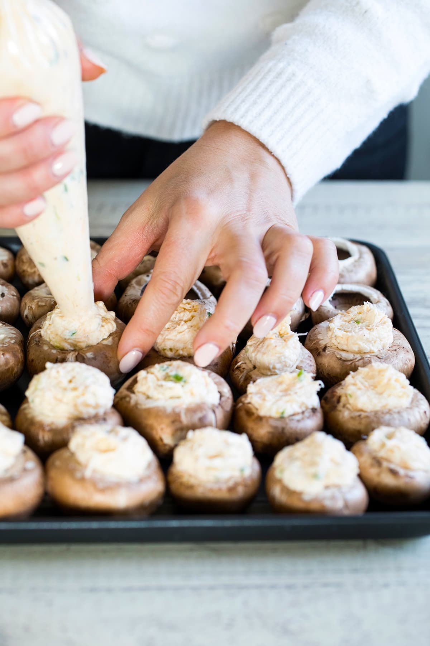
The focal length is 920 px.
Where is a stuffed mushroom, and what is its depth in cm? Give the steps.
Location: (105, 472)
Edge pixels: (46, 467), (164, 480)
Size in the image = sqrt((164 - 46)^2 + (480 - 467)^2) = 119 px
Physical size: about 5.3 cm
Depth = focal length * physical size / size in the image = 920 * 5.3 / 119 = 41.0 cm
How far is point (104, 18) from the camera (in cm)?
61.0
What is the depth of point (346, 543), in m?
0.412
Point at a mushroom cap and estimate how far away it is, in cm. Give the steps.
Location: (102, 488)
Edge pixels: (47, 479), (163, 496)
Size in the image = sqrt((163 - 47)^2 + (496 - 479)^2) = 117 px
Physical size: about 5.1 cm
Depth = focal length * physical size / size in the image = 920 * 5.1 / 117 = 40.1 cm
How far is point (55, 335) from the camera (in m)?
0.485
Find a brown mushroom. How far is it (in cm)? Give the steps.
Location: (176, 407)
Edge pixels: (120, 413), (231, 396)
Size in the image = sqrt((231 - 120)^2 + (413 - 396)^2) = 112 px
Physical size: about 5.4 cm
Depth = focal length * physical size / size in the image = 920 * 5.4 / 112 = 44.4 cm
